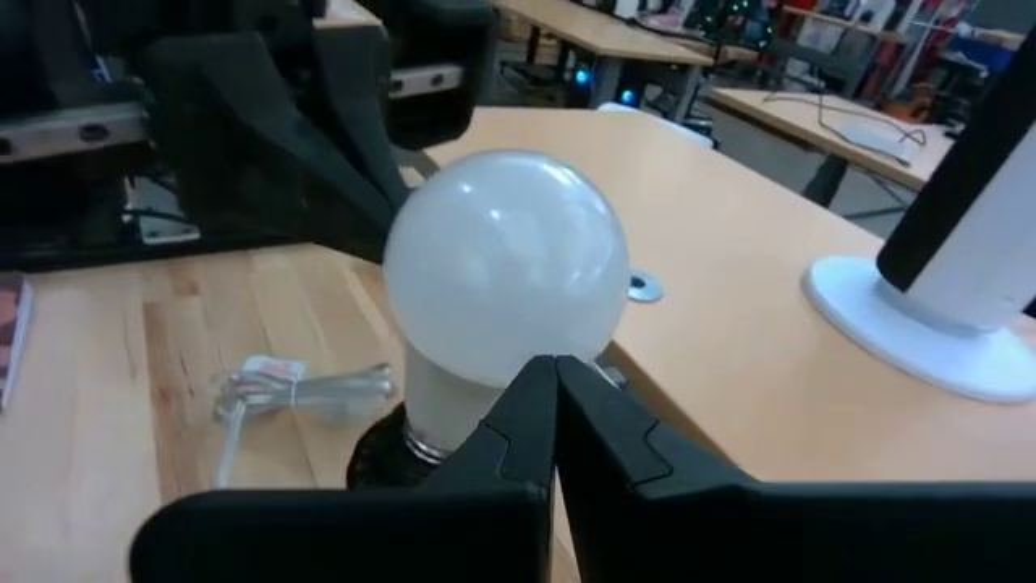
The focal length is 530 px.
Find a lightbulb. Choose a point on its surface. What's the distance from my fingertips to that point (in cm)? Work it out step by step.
Where the fingertips would meet: at (566, 379), depth ~ 10.9 cm
Lightbulb: at (505, 251), depth ~ 12.5 cm
Forward = object depth - fingertip depth = 12.5 - 10.9 = 1.6 cm
Right of the fingertips ~ -1.3 cm
Down from the fingertips ~ -2.7 cm
Total distance = sqrt(forward**2 + right**2 + down**2) = sqrt(1.6**2 + (-1.3)**2 + (-2.7)**2) = 3.4 cm
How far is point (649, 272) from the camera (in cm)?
68.4
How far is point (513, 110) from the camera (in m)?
1.149
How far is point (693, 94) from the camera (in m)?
3.022
